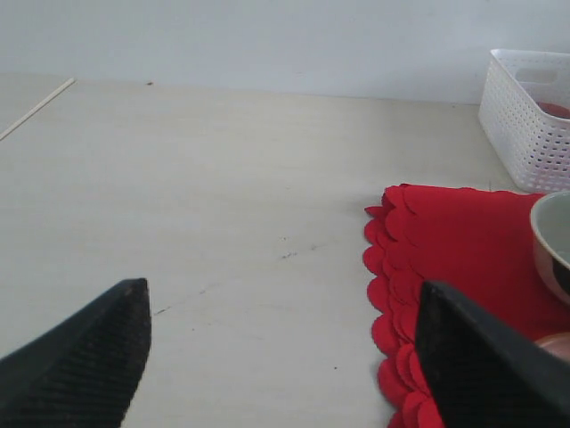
**Does the bowl near (550, 209) lie left or right of the jaws?**
Right

**how far is the white perforated basket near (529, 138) in front of gripper along the direction its pointing**
311 millimeters

**left or right of the jaws: the white perforated basket**
Right

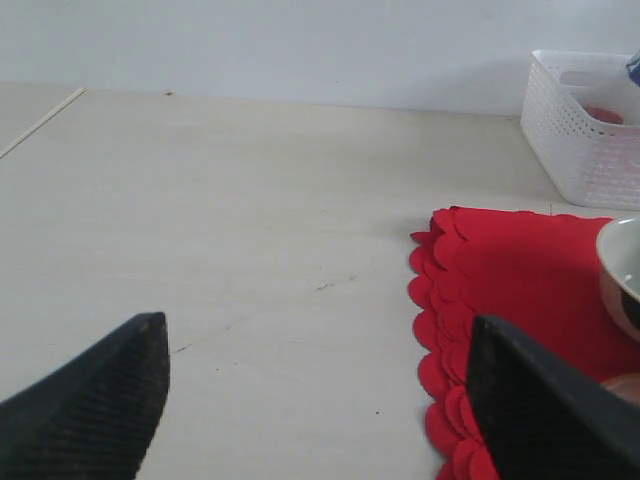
**Does the red cloth near (523, 267) lie left or right of the jaws?**
Right

**how far is the white perforated basket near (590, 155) in front of gripper along the direction its pointing**
308 millimeters

**left or right of the jaws: the bowl near (618, 237)**
Right

